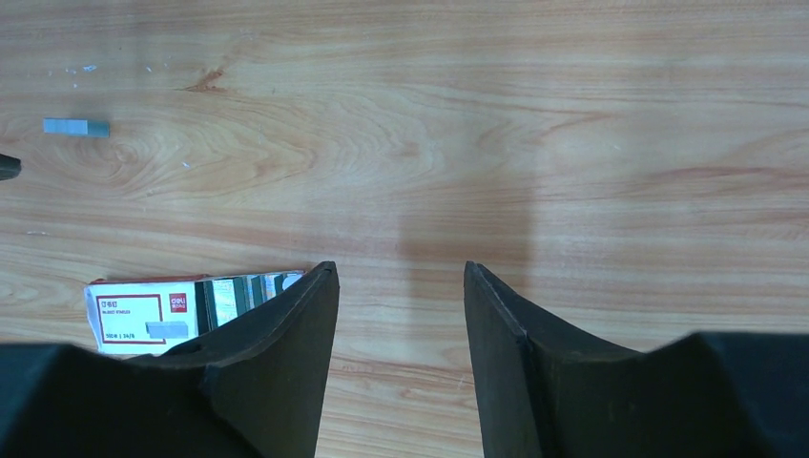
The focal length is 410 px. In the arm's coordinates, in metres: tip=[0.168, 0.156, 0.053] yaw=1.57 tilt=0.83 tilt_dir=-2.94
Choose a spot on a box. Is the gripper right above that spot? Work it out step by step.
Box: pixel (150, 314)
Where the gripper would land: (409, 259)
Gap right in the image: about -0.135 m
Gap up in the image: about -0.030 m
Image right, in the arm's axes = (cos(yaw), sin(yaw)) = (cos(1.57), sin(1.57)) = (0.001, 1.000)
Image up, in the arm's axes = (-sin(yaw), cos(yaw)) = (-1.000, 0.001)
Move = gap right * image right + gap up * image up = -0.135 * (0.001, 1.000) + (-0.030) * (-1.000, 0.001) = (0.030, -0.135) m
Goal = tip + move = (0.168, 0.156) + (0.030, -0.135) = (0.198, 0.021) m
Length of the move = sqrt(0.030^2 + (-0.135)^2) = 0.138 m
Lined up (within 0.02 m)? 0.138 >= 0.02, so no
